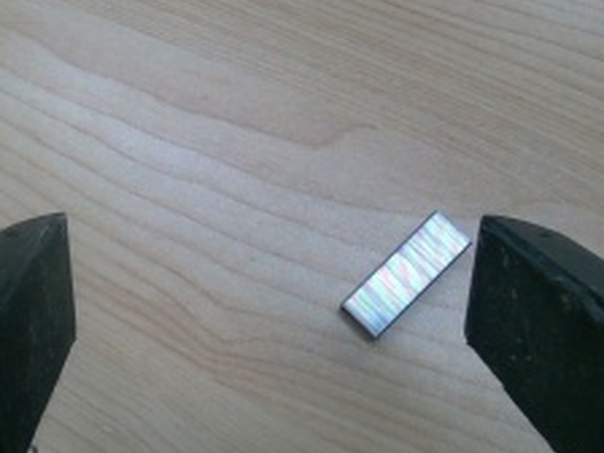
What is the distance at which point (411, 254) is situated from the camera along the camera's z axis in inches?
6.21

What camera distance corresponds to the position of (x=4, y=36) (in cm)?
18.8

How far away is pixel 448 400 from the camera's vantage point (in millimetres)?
155

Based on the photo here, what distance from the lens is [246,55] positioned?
0.18m

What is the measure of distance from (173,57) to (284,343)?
9.6 cm

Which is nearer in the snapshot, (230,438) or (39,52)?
(230,438)

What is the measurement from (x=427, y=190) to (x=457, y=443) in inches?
2.63

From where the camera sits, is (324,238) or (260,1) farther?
(260,1)

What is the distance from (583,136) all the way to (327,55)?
0.08 m

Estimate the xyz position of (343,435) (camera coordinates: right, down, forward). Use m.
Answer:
(0.010, 0.054, 0.153)

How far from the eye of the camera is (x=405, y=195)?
170 millimetres

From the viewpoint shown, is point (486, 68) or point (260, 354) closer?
point (260, 354)

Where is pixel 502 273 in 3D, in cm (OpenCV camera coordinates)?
(3.1, 0.7, 9.6)

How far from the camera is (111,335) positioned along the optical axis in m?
0.16

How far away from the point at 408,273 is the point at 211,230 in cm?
5.6

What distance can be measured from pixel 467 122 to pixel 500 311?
3.55 inches

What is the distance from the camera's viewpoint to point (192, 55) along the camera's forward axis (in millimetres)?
184

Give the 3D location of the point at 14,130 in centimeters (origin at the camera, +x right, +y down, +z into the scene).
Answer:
(-9.3, -3.1, 17.9)

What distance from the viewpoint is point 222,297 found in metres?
0.16

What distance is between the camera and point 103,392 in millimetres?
156

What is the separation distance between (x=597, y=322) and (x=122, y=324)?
12.2 centimetres
